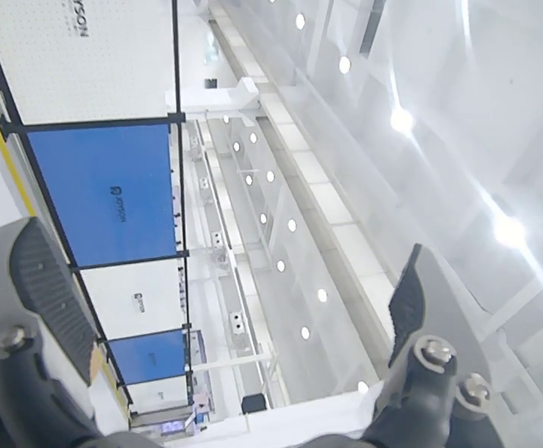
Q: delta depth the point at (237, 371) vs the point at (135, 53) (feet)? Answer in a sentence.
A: Along the optical axis, the point at (237, 371) lies beyond the point at (135, 53) by 14.3 feet.
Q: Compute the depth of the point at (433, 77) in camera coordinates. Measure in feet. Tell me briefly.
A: The camera depth at the point at (433, 77) is 15.9 feet.
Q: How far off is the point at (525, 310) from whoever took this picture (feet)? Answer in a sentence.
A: In camera coordinates, the point at (525, 310) has a depth of 14.6 feet.
